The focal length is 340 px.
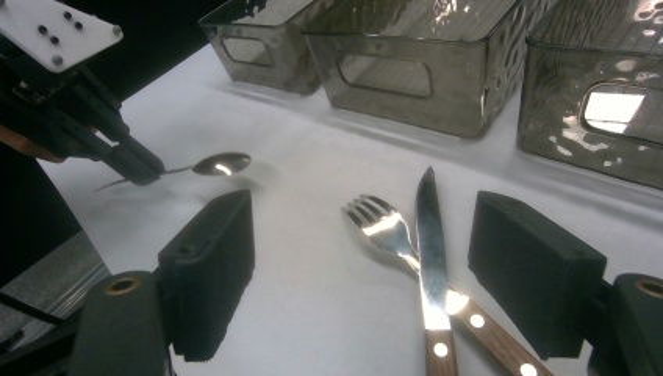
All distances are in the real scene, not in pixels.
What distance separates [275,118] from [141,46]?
0.460m

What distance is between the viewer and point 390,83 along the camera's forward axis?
266mm

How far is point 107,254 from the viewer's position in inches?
11.18

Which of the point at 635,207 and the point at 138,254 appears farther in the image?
the point at 138,254

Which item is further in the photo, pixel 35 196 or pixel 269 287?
pixel 35 196

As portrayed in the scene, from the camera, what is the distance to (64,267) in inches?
48.08

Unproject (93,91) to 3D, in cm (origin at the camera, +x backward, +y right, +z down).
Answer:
(-27.5, -19.4, -7.9)

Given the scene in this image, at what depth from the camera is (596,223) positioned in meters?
0.181

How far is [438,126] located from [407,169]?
0.043 m

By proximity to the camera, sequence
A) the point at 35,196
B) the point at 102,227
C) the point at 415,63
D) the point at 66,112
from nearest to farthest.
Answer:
the point at 415,63
the point at 66,112
the point at 102,227
the point at 35,196

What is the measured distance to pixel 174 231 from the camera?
0.279m

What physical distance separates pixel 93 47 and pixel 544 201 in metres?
0.306

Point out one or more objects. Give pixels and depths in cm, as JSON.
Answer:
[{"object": "knife", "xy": [430, 251], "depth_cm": 18.8}, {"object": "fork", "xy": [383, 227], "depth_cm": 20.5}]

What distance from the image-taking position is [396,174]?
249 millimetres

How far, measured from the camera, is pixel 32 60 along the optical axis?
21.1 cm

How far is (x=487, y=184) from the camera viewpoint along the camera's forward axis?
0.220 metres

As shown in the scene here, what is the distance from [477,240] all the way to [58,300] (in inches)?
57.93

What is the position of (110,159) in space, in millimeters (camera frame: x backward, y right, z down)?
(-275, -179, -24)
